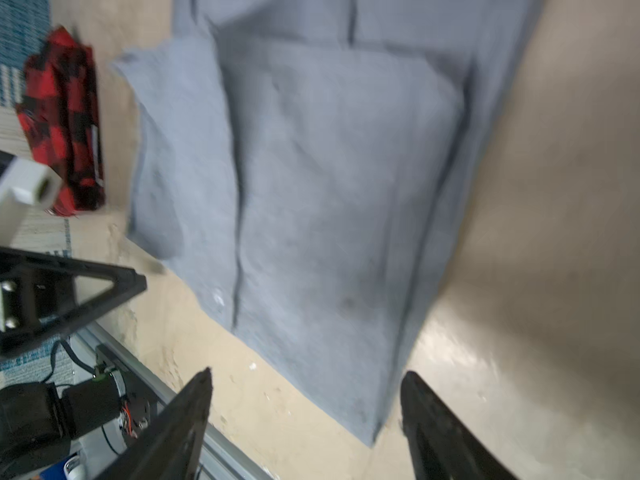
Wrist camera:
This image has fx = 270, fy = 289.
At what distance from the camera does the point at [169, 255] appear, in cm? 21.3cm
distance the point at [531, 291] and the point at [169, 255]
In cm, please. 23.0cm
Figure out whether the point at [94, 283] or the point at [75, 231] is nearer the camera. the point at [94, 283]
the point at [531, 291] further than 5cm from cam
(Y/N) Y
Quick one: the point at [23, 147] or the point at [293, 15], which is farther out from the camera? the point at [23, 147]
What's the range from the camera to the point at [172, 392], in cm? 30.4cm
Using depth, how far is the point at [94, 283] from the point at [75, 231], in cm? 40.6cm
